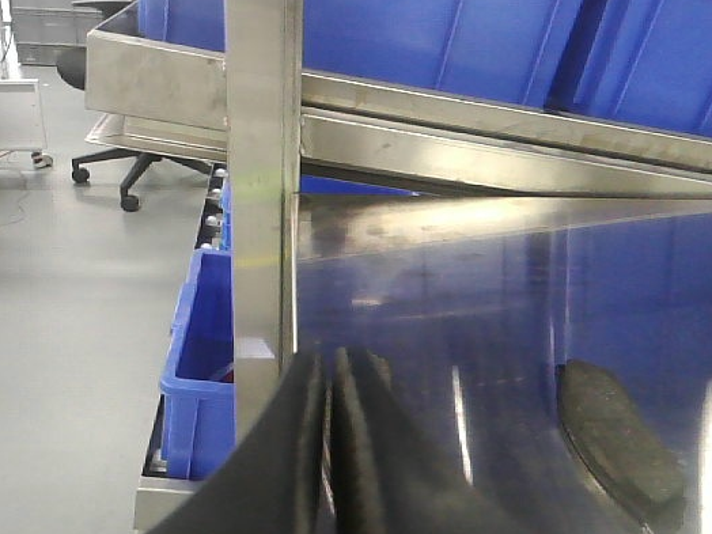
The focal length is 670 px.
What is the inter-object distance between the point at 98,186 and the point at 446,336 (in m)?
2.288

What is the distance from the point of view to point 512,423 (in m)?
0.344

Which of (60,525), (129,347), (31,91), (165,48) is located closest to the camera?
(165,48)

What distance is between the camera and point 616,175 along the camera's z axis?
640 millimetres

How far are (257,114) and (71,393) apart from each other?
1.128 meters

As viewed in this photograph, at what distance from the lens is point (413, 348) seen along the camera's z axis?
1.296 feet

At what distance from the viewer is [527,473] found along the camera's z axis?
31.4cm

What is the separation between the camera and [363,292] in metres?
0.450

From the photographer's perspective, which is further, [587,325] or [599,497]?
[587,325]

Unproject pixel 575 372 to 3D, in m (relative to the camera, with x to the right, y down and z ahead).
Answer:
(0.118, 0.057, 0.372)

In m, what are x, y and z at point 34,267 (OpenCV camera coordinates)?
(-0.927, 0.000, 1.910)

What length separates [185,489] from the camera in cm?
83.3

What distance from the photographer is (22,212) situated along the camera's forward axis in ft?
7.251

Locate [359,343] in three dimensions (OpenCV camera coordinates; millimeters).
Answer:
(2, 45, 398)

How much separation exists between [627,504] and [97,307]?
1.652 metres

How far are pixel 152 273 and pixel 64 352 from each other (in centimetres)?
39.5

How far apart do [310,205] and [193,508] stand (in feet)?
1.679

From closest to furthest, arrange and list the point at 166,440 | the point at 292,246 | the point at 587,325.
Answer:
the point at 587,325 < the point at 292,246 < the point at 166,440

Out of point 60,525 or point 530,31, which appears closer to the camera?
point 530,31

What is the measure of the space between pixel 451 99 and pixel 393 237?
0.581ft

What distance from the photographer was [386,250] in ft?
1.664

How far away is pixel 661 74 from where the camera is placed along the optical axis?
0.694 metres

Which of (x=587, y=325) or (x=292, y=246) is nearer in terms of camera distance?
(x=587, y=325)
